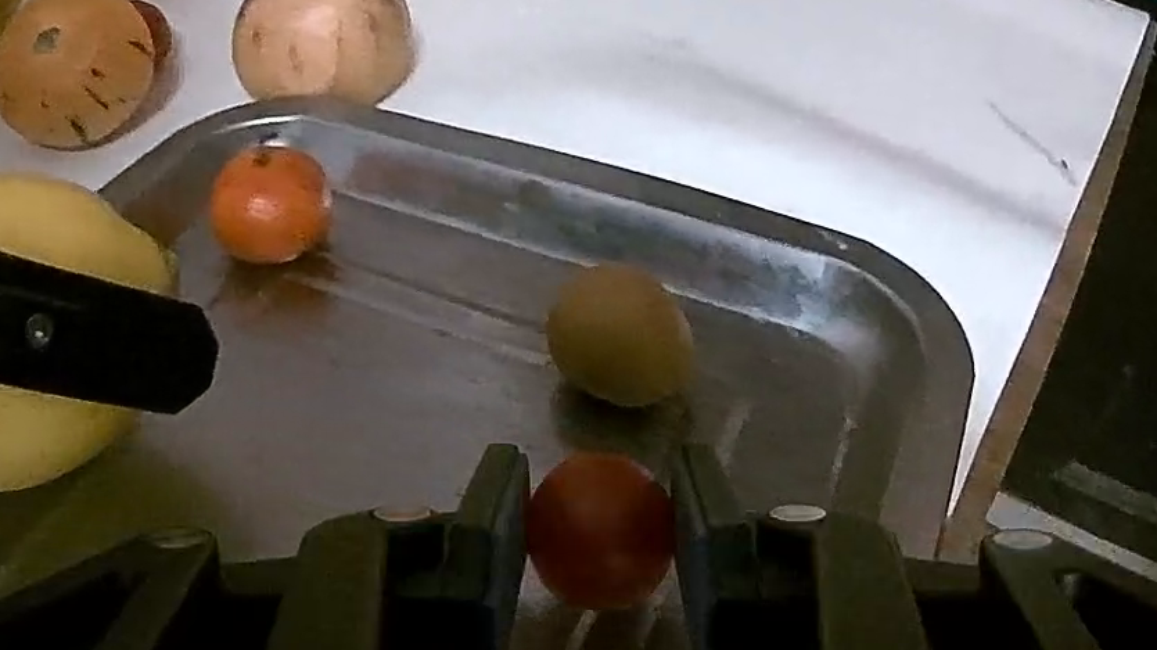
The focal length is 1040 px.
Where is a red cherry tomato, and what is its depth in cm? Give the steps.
Position in the image: (599, 516)
Opposite edges: (600, 453), (600, 610)
Size in the image = 610 − 453 = 157 px
Real size ≈ 2.1 cm
Distance from the camera = focal length × real size ÷ size in the image = 1040 × 2.1 ÷ 157 = 13.9 cm
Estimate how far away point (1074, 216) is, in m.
0.29
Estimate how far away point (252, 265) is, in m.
0.24
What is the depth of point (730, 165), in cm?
28.3
